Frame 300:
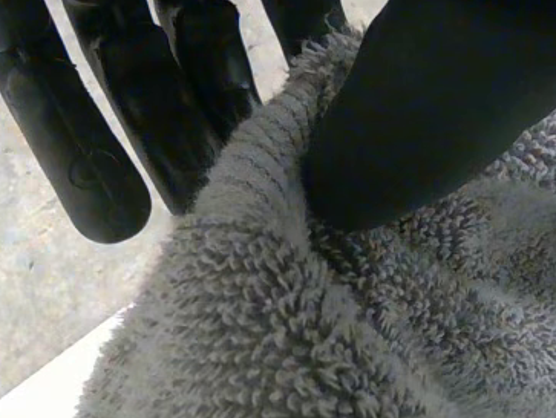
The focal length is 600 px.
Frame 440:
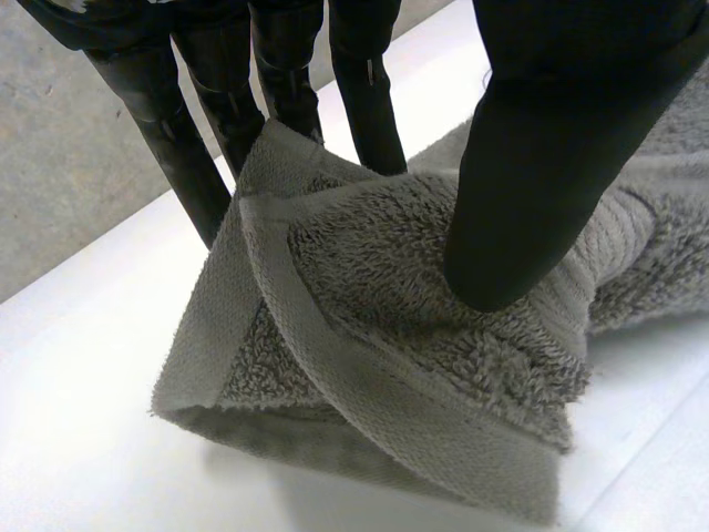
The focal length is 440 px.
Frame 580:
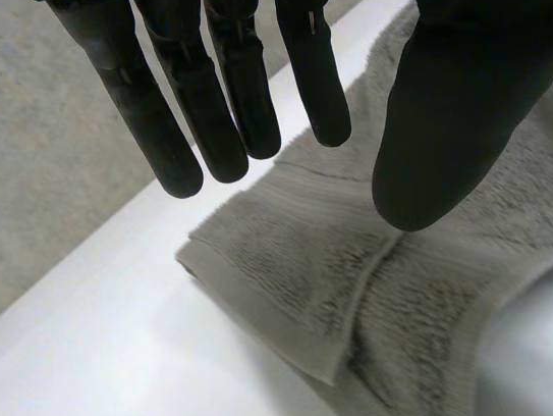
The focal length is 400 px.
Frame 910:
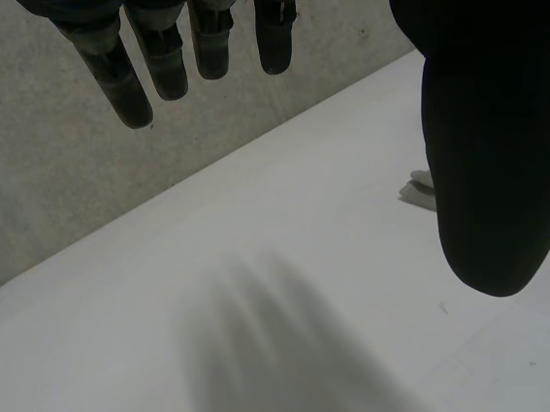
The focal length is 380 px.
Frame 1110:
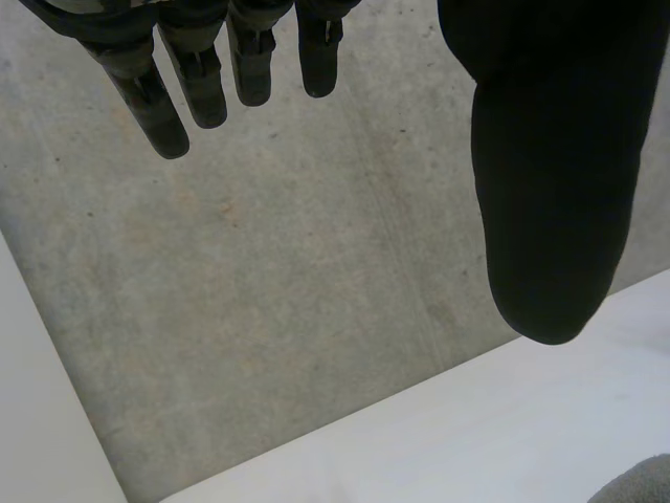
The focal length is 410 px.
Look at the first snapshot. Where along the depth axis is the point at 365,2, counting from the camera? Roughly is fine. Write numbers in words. thirty-one inches
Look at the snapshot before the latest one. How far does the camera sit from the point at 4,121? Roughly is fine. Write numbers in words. twenty-one inches
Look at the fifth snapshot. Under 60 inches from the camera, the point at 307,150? yes
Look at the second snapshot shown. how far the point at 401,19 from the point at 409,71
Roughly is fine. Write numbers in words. eight inches
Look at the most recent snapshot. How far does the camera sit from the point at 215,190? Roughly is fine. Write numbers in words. twenty-six inches
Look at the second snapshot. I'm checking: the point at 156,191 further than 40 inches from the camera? no
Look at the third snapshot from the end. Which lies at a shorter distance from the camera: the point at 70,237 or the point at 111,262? the point at 111,262
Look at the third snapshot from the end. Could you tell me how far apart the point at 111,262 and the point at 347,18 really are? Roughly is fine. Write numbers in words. twenty inches
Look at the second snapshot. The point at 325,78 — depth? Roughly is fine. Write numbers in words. twenty-four inches
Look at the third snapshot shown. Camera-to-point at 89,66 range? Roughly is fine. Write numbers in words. twenty-one inches
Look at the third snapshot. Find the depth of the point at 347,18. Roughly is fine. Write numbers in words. twenty-five inches
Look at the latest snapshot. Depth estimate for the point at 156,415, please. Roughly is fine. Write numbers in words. twenty-six inches
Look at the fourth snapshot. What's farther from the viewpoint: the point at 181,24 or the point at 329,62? the point at 329,62
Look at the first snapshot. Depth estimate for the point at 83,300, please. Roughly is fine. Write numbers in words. twenty-six inches
